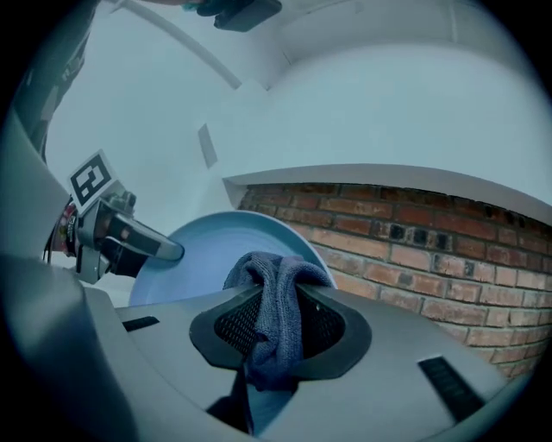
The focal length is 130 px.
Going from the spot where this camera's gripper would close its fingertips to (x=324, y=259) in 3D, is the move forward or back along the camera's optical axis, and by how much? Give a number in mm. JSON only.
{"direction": "forward", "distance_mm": 274}

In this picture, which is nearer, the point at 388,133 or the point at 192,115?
the point at 388,133

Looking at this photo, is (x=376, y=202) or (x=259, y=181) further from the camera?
(x=259, y=181)

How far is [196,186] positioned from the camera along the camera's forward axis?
60.6 centimetres

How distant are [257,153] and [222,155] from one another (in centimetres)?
24.4

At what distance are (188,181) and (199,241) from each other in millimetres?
593

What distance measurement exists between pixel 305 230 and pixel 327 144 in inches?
11.05

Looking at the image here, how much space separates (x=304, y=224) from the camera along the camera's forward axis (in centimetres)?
45.9

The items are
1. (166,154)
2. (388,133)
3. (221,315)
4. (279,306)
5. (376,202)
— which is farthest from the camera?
(166,154)

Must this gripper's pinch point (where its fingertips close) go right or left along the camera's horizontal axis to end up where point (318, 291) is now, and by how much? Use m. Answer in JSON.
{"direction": "right", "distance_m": 0.034}

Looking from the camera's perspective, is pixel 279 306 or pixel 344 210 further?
pixel 344 210

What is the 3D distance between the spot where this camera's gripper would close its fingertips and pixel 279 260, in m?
0.019

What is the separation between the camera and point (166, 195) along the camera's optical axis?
1.700 feet

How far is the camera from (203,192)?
0.629 metres

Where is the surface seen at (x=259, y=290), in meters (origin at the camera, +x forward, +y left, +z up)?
(0.089, 0.015, -0.053)

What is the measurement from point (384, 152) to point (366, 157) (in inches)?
1.70

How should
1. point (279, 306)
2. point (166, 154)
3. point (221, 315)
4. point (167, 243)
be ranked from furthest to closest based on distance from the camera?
point (166, 154), point (167, 243), point (279, 306), point (221, 315)

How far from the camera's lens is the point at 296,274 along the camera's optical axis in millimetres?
95

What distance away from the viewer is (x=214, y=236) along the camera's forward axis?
0.170 meters

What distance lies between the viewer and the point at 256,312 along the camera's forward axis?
0.087 m

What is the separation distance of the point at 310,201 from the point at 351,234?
0.191 metres

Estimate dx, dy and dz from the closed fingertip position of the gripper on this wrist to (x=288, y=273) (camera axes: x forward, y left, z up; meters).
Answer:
(-0.012, -0.014, 0.012)

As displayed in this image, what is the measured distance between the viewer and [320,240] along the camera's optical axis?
1.338 feet

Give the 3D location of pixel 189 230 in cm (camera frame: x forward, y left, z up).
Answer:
(16.2, 12.6, -1.5)

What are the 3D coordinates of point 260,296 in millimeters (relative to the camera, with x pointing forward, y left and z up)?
(88, 14, -57)

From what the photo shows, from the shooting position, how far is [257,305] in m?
0.087

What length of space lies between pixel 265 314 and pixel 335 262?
33.3cm
